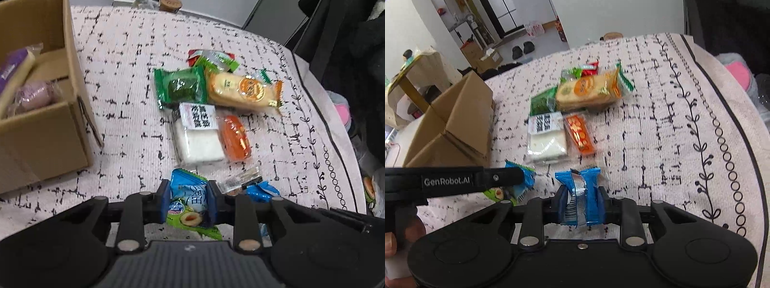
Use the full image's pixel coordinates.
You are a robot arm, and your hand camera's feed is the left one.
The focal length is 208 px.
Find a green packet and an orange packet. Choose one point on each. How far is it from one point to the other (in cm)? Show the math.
Green packet: at (181, 87), depth ≈ 22.5 cm
Orange packet: at (236, 139), depth ≈ 22.0 cm
Gap in the image plane ≈ 8.3 cm
Depth gap = 22.5 − 22.0 = 0.5 cm
Distance = √(gap in the image plane² + depth gap²) = √(8.3² + 0.5²) = 8.3 cm
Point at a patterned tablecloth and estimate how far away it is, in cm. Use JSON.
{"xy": [124, 67], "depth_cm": 25.1}
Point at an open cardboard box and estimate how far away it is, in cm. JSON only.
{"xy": [61, 106], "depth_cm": 9.2}
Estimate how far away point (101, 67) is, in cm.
24.0
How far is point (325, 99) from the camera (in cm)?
31.5
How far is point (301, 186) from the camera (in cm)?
23.6
